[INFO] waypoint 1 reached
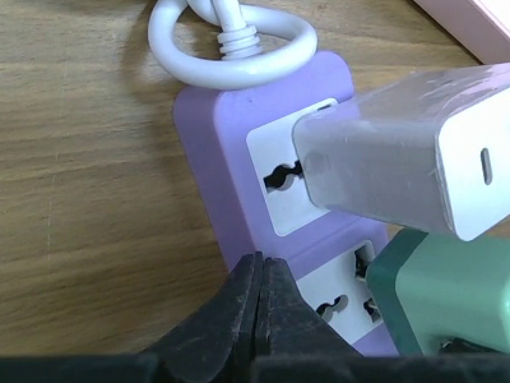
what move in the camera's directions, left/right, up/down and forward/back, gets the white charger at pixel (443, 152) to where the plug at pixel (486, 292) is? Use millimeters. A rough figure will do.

Right by 16 mm, down by 32 mm, forward by 18 mm

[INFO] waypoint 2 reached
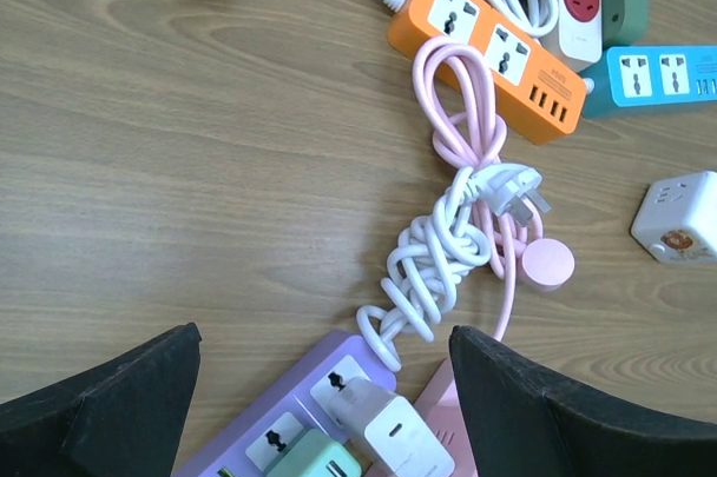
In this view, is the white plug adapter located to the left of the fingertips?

Nope

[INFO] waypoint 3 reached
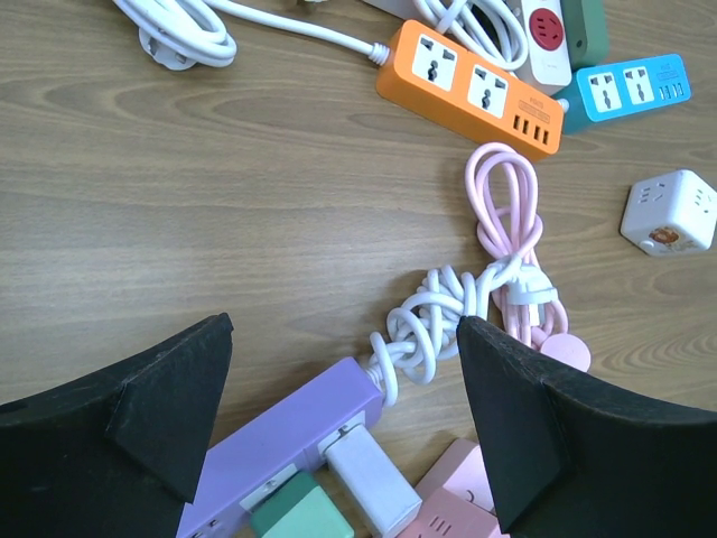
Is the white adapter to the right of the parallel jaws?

Yep

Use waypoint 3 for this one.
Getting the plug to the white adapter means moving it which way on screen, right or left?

Right

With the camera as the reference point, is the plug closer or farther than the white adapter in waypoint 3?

Closer

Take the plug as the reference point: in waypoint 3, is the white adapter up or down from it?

Up

